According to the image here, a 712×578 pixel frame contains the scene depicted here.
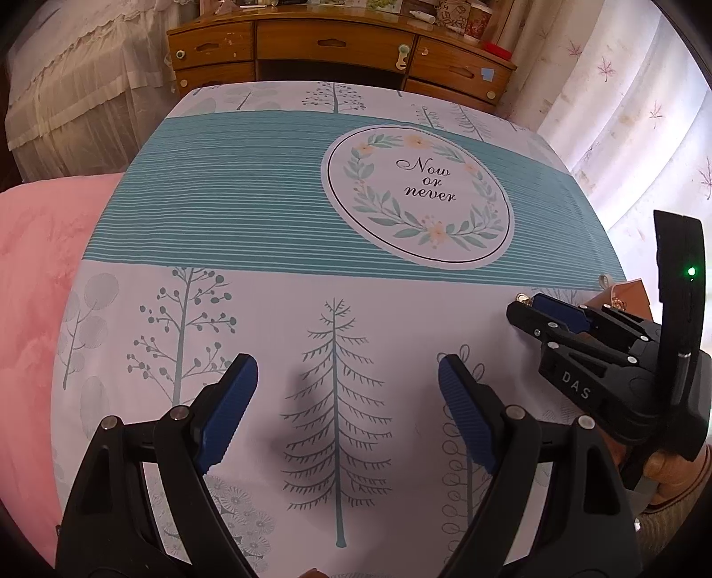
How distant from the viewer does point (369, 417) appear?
5.79 inches

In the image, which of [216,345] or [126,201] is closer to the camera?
[216,345]

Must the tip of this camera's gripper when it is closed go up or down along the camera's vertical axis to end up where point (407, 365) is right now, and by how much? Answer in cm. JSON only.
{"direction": "down", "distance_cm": 2.0}

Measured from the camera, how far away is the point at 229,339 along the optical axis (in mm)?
158

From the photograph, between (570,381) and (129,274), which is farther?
(129,274)

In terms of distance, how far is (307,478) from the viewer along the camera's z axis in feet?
0.410

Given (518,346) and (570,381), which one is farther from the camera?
(518,346)

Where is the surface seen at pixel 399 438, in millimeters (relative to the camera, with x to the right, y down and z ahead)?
(31, 96, 142)

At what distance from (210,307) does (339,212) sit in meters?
0.123

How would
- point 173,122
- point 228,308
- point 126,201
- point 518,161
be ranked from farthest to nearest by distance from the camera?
1. point 518,161
2. point 173,122
3. point 126,201
4. point 228,308

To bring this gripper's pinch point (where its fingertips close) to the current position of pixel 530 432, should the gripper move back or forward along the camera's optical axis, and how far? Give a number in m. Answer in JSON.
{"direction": "back", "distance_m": 0.074}

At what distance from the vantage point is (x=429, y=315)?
18.4 centimetres

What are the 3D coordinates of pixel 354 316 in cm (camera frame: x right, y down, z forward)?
(0.4, 2.4, 17.7)

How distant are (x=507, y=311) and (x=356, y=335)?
0.119m

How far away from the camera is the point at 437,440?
0.469 ft

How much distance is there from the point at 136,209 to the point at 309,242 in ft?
0.582

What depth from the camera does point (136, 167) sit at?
222 mm

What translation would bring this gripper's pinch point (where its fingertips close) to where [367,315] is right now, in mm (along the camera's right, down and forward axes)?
(13, -11, 48)

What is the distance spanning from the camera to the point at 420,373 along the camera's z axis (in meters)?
0.164

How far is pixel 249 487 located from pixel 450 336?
0.164 metres

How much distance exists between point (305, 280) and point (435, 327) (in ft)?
0.312

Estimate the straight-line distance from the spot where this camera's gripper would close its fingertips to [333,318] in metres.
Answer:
0.046

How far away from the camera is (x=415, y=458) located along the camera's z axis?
0.449 feet

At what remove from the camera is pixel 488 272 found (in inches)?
8.22

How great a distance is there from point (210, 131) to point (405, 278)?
0.904 feet

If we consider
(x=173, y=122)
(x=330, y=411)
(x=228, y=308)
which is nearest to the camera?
(x=330, y=411)

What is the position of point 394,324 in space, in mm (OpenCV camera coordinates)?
(30, 30, 178)
